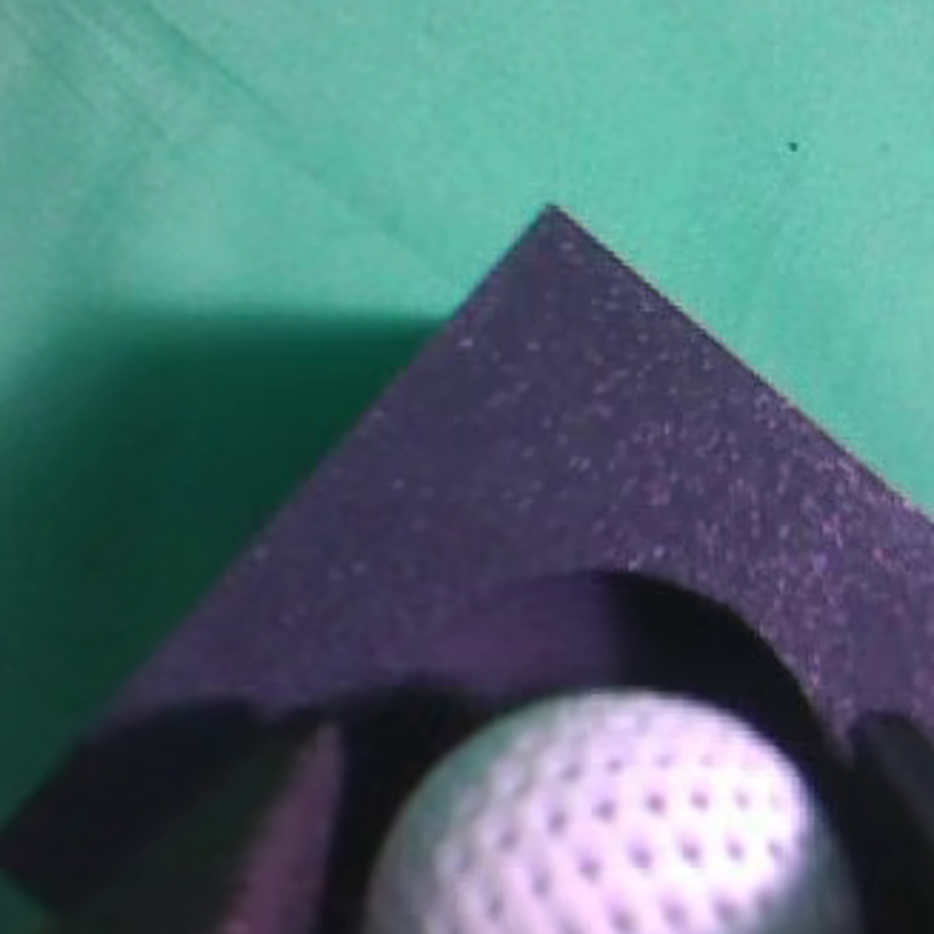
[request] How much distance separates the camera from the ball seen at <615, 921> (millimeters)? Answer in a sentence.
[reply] It's 98 mm away.
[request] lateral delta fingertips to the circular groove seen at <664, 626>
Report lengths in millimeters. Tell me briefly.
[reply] 7 mm right, roughly.
